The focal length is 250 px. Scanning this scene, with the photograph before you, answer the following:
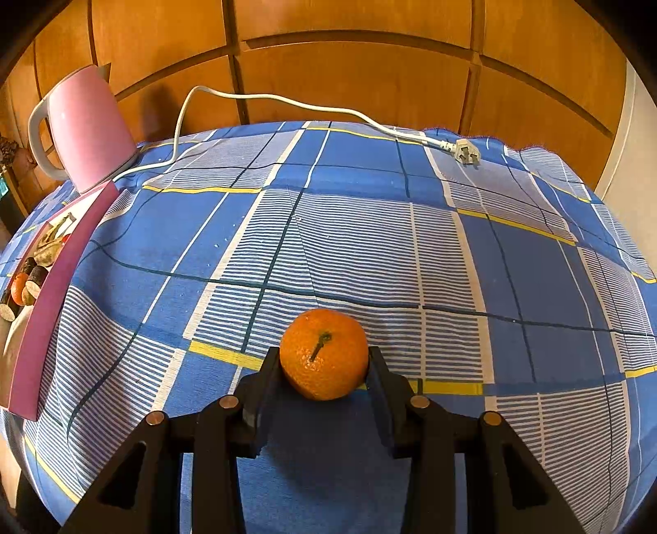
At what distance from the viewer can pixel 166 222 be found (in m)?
0.196

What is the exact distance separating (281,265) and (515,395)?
16.3 centimetres

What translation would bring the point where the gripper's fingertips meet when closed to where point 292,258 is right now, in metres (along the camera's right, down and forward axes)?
(-0.021, -0.055, 0.035)

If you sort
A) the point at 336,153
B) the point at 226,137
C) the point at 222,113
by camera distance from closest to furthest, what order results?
the point at 336,153, the point at 226,137, the point at 222,113

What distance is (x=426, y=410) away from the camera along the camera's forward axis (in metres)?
0.071

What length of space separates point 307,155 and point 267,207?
9.9 centimetres

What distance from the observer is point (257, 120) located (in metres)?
0.368

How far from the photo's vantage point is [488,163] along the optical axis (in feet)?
0.868

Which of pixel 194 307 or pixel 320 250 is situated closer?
pixel 194 307

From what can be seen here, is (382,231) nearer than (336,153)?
Yes

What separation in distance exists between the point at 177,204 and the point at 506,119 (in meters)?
0.498

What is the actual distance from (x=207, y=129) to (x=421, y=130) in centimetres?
38.8

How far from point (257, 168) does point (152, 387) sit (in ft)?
0.753

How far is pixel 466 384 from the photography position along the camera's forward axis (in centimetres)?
10.8

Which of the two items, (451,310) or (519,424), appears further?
(451,310)

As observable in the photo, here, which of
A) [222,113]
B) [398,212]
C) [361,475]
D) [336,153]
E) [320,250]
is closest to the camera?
[361,475]

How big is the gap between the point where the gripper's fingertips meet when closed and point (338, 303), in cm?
3.1

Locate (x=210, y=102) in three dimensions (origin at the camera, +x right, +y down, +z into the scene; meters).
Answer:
(-0.205, -0.335, 0.336)

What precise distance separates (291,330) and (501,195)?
264 mm

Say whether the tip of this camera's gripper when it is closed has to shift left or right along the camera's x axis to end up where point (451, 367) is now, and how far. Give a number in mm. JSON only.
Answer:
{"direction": "right", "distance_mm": 66}

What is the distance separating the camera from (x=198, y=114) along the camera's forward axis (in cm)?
35.4

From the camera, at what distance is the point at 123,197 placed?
0.224m

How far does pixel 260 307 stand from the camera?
14.2cm

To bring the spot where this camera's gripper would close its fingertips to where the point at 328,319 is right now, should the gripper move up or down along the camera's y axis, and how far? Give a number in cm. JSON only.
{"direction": "up", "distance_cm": 2.3}

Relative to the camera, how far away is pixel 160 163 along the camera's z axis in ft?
0.935

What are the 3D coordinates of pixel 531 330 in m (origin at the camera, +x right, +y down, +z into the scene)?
(0.136, 0.029, 0.122)

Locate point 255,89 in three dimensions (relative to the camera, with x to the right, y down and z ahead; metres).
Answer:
(-0.115, -0.333, 0.320)
